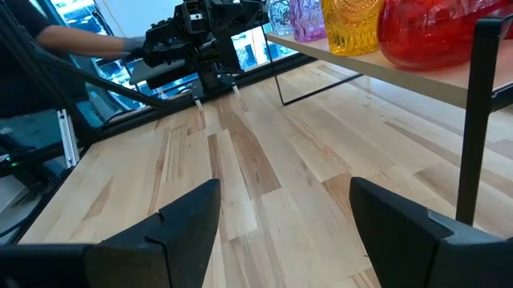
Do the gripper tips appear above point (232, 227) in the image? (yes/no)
Yes.
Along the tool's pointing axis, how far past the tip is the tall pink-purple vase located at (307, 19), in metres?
About 0.252 metres.
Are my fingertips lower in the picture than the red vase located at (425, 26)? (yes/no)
Yes.
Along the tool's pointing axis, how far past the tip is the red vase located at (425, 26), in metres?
About 0.064 metres.
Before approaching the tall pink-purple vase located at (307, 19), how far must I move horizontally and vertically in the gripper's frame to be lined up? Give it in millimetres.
Go 43 millimetres to the right and 88 millimetres up.
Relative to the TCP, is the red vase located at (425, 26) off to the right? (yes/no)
Yes.
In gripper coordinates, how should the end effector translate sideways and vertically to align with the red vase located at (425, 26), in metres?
Aligning the claw with the red vase located at (425, 26) in the gripper's frame takes 0.081 metres to the right and 0.067 metres up.
